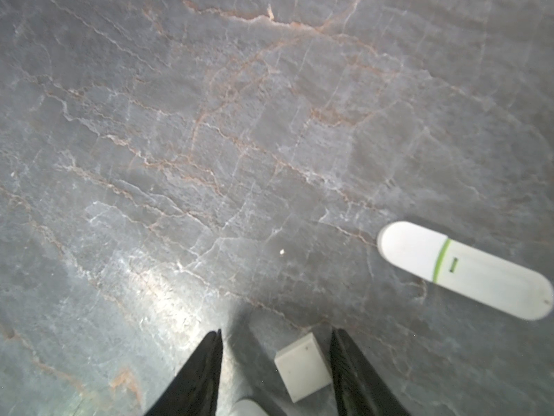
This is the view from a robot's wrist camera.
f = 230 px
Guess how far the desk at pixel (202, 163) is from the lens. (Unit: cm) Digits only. 11
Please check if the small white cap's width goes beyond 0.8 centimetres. Yes.
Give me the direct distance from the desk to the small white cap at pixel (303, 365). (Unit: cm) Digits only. 9
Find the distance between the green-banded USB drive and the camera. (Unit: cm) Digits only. 9
